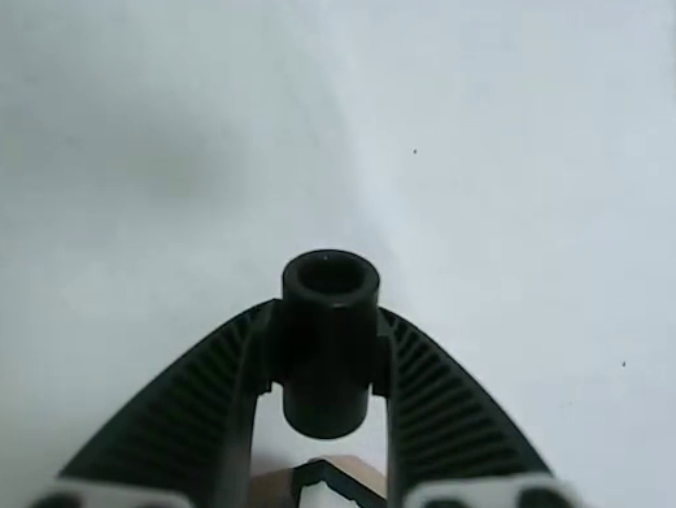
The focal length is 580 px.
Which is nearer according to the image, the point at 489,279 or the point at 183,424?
the point at 183,424

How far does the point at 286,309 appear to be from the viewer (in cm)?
12.2

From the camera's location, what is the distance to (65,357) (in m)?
0.222

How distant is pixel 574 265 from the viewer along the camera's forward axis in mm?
196

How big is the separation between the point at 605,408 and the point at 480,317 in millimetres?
61

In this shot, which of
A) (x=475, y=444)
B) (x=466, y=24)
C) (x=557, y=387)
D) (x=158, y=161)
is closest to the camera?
(x=475, y=444)

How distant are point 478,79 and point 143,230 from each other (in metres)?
0.120

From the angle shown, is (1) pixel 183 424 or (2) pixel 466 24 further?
(2) pixel 466 24

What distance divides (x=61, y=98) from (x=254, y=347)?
0.382 ft

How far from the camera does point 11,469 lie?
0.245m

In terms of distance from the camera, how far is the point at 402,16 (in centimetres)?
16.8

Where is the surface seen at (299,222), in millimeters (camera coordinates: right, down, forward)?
(-13, -10, 196)

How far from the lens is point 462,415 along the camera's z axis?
0.319 feet

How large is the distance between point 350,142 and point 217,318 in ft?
0.265

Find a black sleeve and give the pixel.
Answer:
(331, 285)

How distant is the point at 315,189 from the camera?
191 millimetres

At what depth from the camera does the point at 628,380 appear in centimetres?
21.3

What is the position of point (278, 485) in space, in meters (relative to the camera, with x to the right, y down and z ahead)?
(-0.024, 0.094, 0.242)
